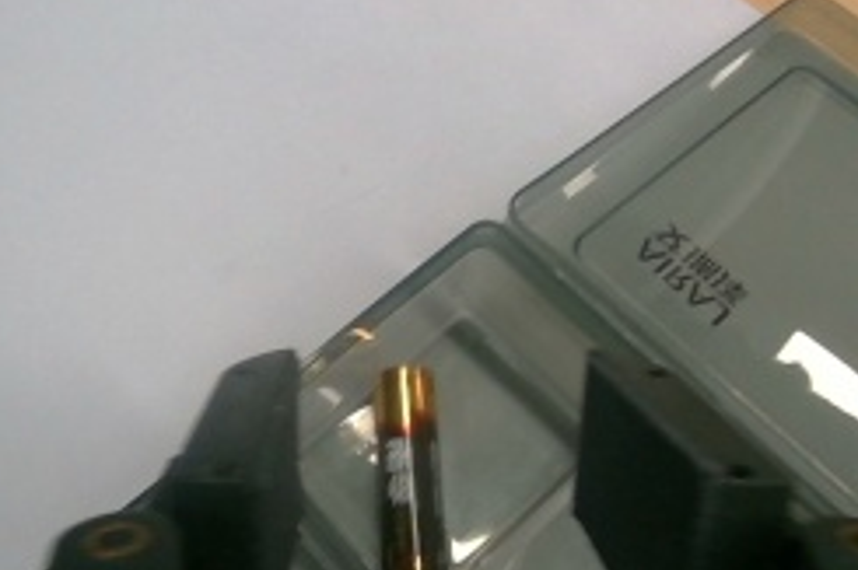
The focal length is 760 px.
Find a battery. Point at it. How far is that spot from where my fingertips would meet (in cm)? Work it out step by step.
Where the fingertips would meet: at (430, 424), depth ≈ 11.2 cm
Battery: at (414, 536), depth ≈ 15.9 cm
Ahead = object depth - fingertip depth = 15.9 - 11.2 = 4.7 cm
Right of the fingertips ≈ 0.1 cm
Down from the fingertips ≈ 2.6 cm
Total distance = √(ahead² + right² + down²) = √(4.7² + 0.1² + 2.6²) = 5.4 cm
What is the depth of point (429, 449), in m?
0.17
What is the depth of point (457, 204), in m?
0.20
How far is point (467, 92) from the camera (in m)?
0.22
